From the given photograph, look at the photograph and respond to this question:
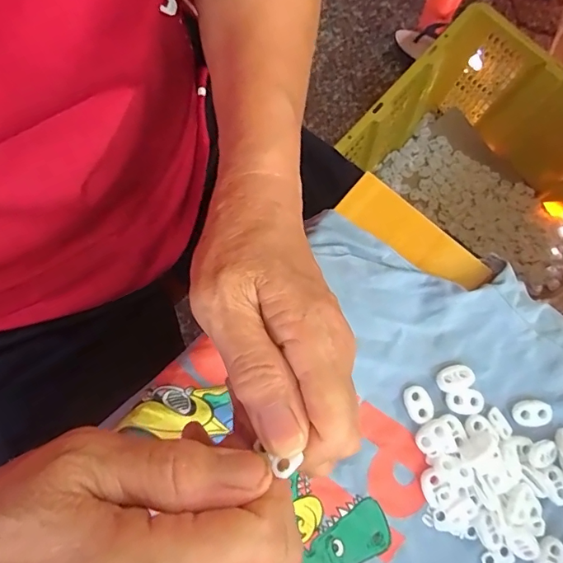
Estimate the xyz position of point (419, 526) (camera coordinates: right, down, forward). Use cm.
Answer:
(8.1, 14.3, 27.0)

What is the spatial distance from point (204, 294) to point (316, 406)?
2.33 inches

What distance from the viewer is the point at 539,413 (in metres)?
0.275

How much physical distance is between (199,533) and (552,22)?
1128 mm

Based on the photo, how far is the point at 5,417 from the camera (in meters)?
0.376

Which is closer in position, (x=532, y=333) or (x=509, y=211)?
(x=532, y=333)

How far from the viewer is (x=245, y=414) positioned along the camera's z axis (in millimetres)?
177

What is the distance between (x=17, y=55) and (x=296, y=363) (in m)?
0.166

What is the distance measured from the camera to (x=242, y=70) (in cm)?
24.4

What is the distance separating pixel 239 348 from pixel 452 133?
824 millimetres

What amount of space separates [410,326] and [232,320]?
0.491 feet

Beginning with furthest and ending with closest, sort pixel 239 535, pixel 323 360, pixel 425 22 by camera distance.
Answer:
pixel 425 22
pixel 323 360
pixel 239 535

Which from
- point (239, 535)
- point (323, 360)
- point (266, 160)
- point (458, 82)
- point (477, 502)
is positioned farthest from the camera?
point (458, 82)

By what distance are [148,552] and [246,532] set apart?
29 mm

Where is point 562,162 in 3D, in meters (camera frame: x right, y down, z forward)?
(0.479, -0.202, 0.771)

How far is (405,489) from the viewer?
0.275m

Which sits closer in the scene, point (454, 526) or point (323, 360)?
point (323, 360)

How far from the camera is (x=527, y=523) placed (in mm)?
262

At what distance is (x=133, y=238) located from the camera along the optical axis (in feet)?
1.141

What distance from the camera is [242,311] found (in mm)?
176

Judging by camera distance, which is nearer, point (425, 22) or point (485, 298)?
point (485, 298)

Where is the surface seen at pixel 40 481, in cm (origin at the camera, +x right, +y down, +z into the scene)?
(-7.4, 6.2, 14.8)

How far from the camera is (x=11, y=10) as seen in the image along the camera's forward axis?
0.180 metres
